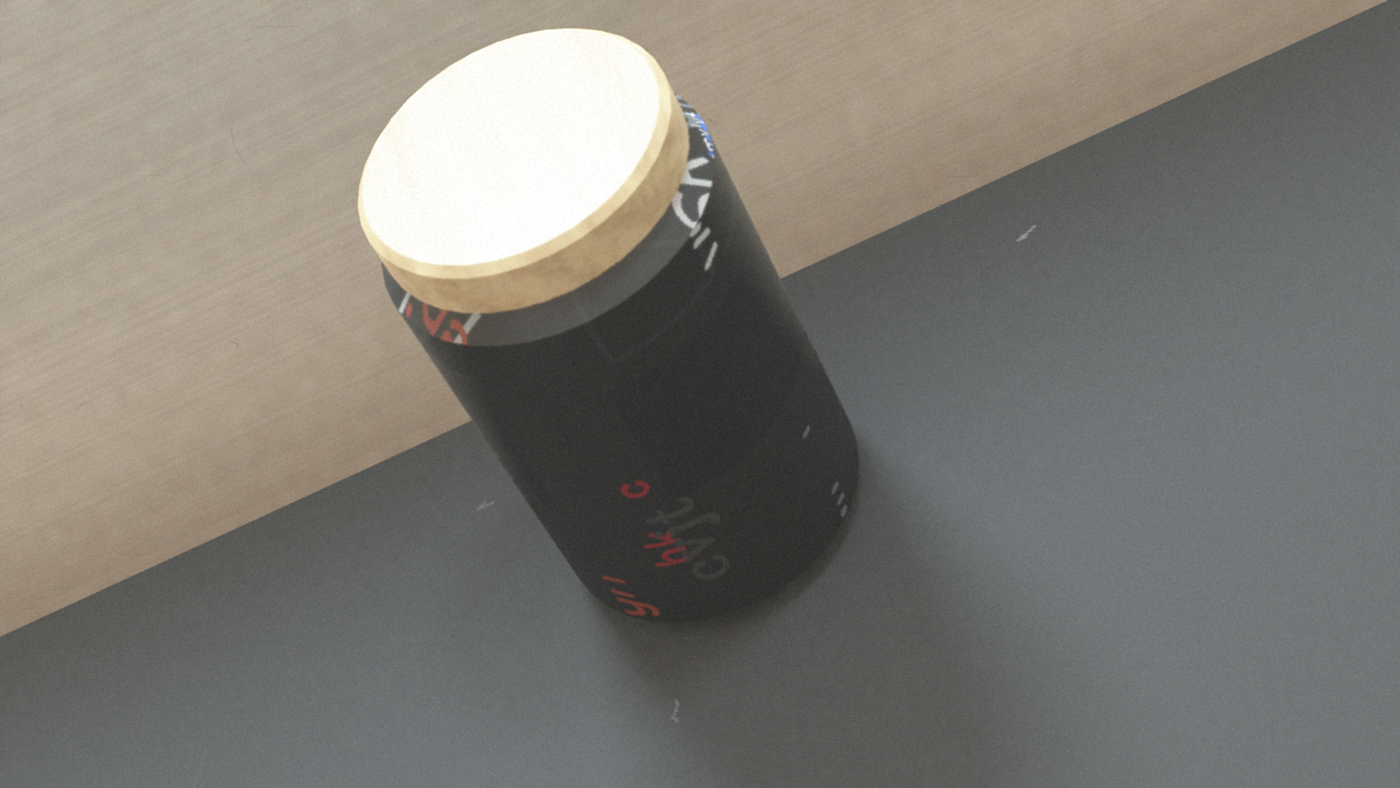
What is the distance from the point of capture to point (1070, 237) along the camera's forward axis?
61.1 centimetres

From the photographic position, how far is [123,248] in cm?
69.6

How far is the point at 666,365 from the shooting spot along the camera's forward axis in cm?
50.5

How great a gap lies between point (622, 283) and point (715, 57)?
0.228 meters

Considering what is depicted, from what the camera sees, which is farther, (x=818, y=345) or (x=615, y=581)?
(x=818, y=345)

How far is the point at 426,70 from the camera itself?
2.231ft

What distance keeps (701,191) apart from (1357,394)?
16.5cm

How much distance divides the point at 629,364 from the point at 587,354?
10 millimetres

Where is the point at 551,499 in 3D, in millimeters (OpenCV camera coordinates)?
(-34, 24, 541)

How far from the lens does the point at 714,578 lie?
0.555 metres

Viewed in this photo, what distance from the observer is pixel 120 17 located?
64.3 cm

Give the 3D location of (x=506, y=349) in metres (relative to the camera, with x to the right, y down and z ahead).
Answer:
(-0.040, -0.009, 0.494)

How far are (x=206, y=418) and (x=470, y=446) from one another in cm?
14.5

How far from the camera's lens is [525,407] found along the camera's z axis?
1.673 feet

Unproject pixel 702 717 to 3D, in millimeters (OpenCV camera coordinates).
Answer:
(1, 75, 557)

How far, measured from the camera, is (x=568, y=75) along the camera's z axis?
0.509 metres

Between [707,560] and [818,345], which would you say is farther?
[818,345]

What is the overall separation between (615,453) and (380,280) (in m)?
0.229

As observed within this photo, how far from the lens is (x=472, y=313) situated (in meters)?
0.495

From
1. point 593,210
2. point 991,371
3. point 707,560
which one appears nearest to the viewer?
point 593,210

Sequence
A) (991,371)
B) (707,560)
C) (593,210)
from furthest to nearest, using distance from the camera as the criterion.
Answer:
(991,371) → (707,560) → (593,210)

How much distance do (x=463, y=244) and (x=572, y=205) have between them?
2.4 centimetres
